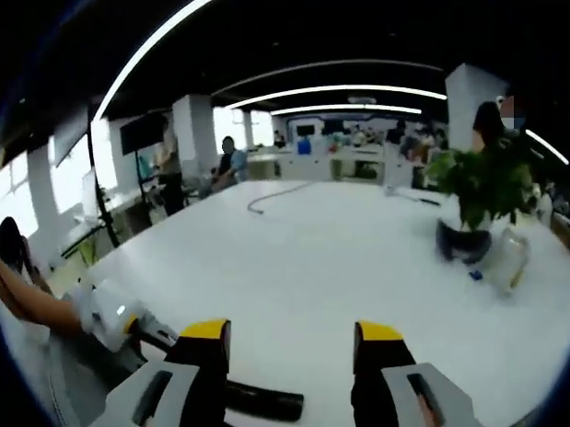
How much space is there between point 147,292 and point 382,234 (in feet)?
2.117

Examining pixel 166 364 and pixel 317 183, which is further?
pixel 317 183

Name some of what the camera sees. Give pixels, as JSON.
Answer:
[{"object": "dark cable", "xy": [270, 196]}, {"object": "remote", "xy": [265, 401]}]

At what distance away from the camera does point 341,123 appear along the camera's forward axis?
4.770 metres

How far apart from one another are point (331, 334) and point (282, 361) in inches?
3.35

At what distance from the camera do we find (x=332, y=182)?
1.139 metres

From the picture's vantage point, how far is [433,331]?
0.201 meters

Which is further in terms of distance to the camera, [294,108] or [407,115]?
[294,108]

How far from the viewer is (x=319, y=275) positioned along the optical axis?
384 millimetres

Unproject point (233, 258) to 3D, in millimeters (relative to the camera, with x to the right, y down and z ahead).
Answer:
(-132, 113, 477)

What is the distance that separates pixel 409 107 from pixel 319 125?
2711 millimetres

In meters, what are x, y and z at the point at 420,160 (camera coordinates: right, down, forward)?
(1.861, -0.778, 2.167)

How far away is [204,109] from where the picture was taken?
3544mm

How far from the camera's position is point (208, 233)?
632mm

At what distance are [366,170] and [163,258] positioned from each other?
15.893 feet

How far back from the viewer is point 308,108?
5047mm

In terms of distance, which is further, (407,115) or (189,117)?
(407,115)

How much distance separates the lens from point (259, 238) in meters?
0.561
